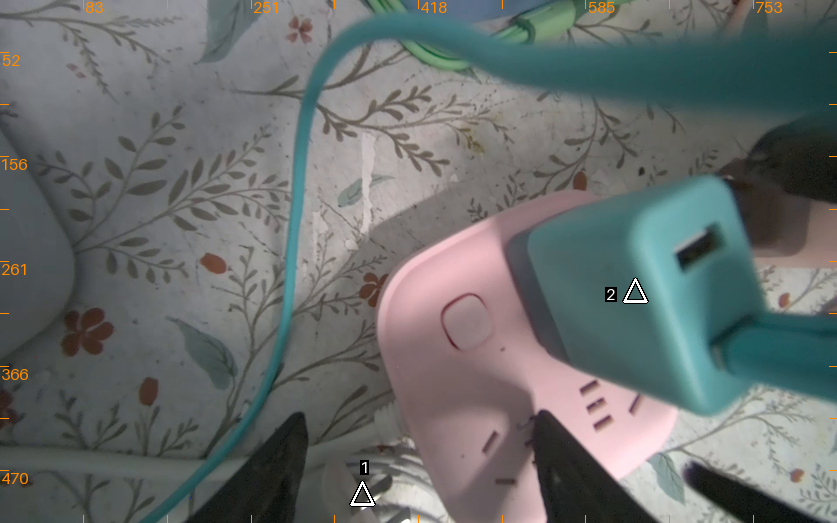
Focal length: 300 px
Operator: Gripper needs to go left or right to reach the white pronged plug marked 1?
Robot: Left
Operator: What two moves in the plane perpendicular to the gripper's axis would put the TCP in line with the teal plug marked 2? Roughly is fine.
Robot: 2 inches to the right; 2 inches up
